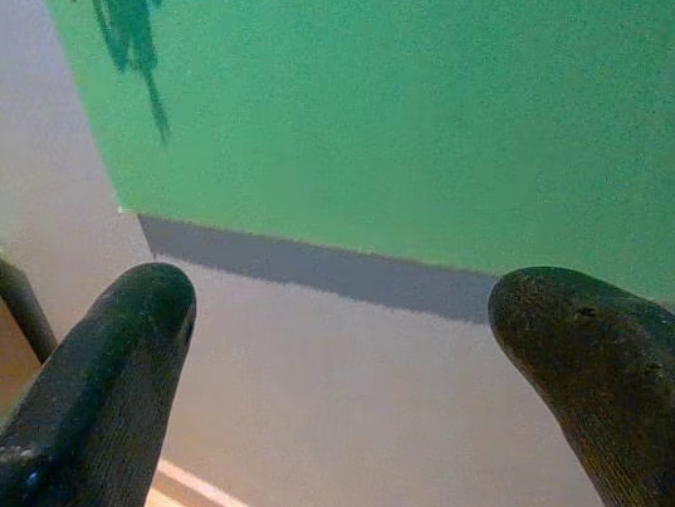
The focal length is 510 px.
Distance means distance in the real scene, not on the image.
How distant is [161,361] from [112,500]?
0.070ft

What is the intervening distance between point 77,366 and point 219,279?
39.8 cm

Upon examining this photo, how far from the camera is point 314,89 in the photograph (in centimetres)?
29.0

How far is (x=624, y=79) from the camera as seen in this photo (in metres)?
0.216

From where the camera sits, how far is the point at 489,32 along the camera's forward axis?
0.231 meters

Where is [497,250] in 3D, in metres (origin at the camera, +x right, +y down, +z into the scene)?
(0.088, -0.001, 0.286)

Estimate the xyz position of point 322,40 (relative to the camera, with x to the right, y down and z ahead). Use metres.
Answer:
(-0.008, -0.114, 0.272)

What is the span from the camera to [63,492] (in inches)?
2.12

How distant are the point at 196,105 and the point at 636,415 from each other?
0.329 m

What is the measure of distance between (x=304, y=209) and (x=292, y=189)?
16 mm

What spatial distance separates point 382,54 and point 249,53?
3.40 inches

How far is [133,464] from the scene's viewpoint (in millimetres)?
68

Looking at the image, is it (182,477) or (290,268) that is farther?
(182,477)

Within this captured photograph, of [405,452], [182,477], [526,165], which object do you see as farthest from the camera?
[182,477]

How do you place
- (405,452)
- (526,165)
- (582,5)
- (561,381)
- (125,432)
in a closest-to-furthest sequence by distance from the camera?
(125,432)
(561,381)
(582,5)
(526,165)
(405,452)

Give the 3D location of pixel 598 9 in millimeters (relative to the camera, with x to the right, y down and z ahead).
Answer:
(104, -97, 207)

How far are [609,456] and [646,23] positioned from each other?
0.191m

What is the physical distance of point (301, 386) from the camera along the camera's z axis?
485mm

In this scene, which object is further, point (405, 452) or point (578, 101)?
point (405, 452)

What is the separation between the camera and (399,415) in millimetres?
429

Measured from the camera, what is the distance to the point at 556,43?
220mm

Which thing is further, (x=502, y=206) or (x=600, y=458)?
(x=502, y=206)

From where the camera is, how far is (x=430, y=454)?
43.8 centimetres
